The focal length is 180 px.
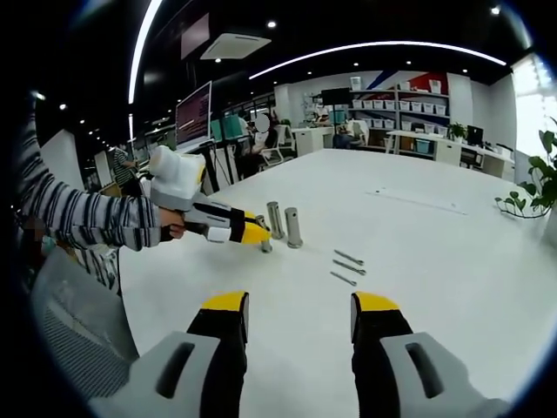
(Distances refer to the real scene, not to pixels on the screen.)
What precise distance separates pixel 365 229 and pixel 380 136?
5146mm

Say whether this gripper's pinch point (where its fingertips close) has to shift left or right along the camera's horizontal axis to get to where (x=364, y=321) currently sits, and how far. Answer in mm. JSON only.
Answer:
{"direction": "right", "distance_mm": 31}

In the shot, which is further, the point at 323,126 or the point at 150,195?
the point at 323,126

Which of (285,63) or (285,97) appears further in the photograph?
(285,97)

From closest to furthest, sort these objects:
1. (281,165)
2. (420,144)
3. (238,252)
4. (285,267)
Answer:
(285,267), (238,252), (281,165), (420,144)

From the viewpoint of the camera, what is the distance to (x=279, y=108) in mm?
5434

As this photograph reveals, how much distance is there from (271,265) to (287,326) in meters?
0.108

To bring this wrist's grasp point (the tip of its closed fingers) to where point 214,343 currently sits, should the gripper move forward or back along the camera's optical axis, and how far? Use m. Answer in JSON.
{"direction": "back", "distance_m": 0.070}

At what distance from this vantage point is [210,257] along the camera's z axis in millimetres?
295

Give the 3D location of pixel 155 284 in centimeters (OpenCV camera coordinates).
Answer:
(-22.8, 12.1, 23.6)

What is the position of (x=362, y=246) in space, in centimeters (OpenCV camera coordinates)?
(11.6, 5.3, 27.5)

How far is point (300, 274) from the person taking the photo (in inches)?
9.55

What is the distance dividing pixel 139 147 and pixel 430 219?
5004mm

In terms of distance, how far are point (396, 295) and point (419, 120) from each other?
5.125 meters

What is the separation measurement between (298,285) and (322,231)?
128mm

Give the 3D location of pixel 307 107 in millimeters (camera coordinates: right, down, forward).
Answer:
(571, -3288, 5061)

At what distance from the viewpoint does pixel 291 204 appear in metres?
0.445

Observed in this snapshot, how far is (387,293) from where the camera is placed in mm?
189

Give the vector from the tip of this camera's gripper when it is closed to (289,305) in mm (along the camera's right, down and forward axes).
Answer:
(-4, 47, 75)

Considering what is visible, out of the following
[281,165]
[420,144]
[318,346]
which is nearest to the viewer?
[318,346]

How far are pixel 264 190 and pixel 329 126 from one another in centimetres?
396.4

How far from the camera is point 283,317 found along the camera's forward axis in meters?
0.185

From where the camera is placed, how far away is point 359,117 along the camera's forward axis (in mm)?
4489

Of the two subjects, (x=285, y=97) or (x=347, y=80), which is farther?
(x=285, y=97)

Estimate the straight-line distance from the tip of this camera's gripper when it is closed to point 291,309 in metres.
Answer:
0.085

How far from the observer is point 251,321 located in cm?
18.2

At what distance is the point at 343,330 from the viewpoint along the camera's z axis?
16.0 centimetres
